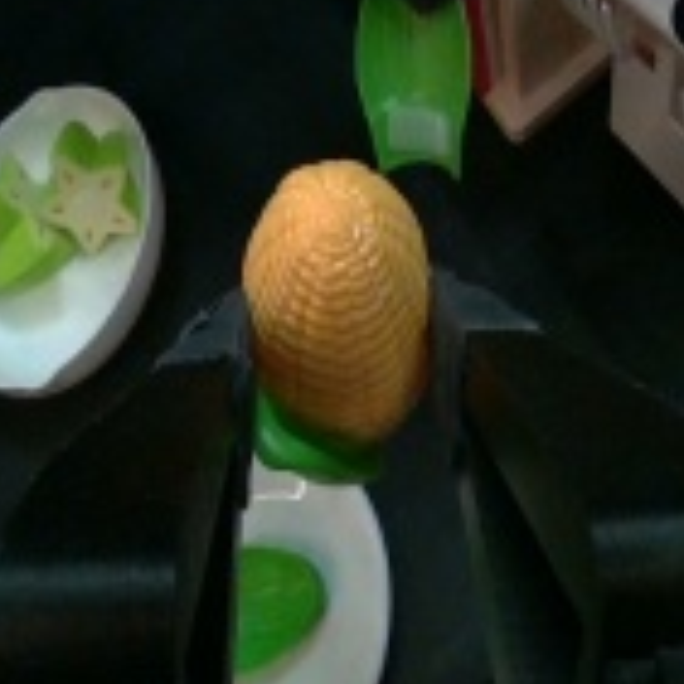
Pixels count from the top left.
<question>what depth is the point at (x=186, y=303) at</question>
<answer>33.0 cm.</answer>
<question>how far away is the point at (x=157, y=114) from the point at (x=186, y=303)</question>
<answer>8.1 cm.</answer>
<question>Find the distance between the point at (x=60, y=118) and the camera.</question>
<answer>34.5 cm.</answer>
<question>Looking at this photo, would you say the point at (x=157, y=114) is nearer to the camera than the point at (x=536, y=274)? Yes or no?</question>
<answer>No.</answer>
<question>Who's farther from the camera here, the point at (x=312, y=657) or the point at (x=84, y=254)?</question>
<answer>The point at (x=84, y=254).</answer>
<question>Depth to the point at (x=133, y=123), please.</question>
<answer>32.9 cm.</answer>
